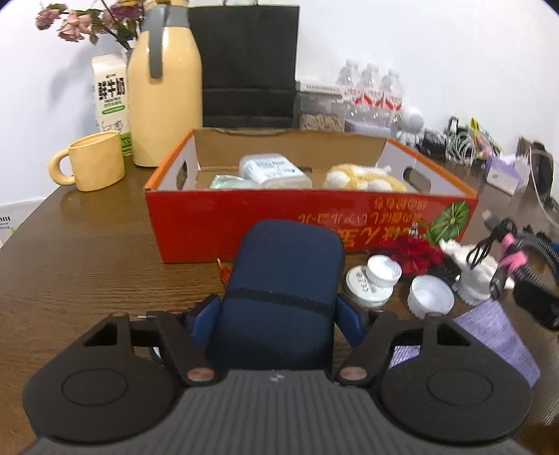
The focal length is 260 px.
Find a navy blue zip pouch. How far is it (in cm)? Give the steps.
Pixel: (283, 280)
Edge pixels: (225, 291), (334, 305)
Apparent span = √((334 - 225)² + (305 - 291)²) = 110 px
True span ≈ 5.5 cm
Distance = focal length × true span / apparent span = 260 × 5.5 / 110 = 13.0 cm
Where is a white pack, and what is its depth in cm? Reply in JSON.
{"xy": [273, 170], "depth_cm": 29.2}
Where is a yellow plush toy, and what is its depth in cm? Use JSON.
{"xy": [363, 177], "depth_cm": 25.1}
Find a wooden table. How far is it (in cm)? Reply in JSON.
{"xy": [87, 245], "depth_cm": 22.4}
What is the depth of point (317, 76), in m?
0.582
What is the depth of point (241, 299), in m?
0.124
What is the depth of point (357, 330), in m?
0.100
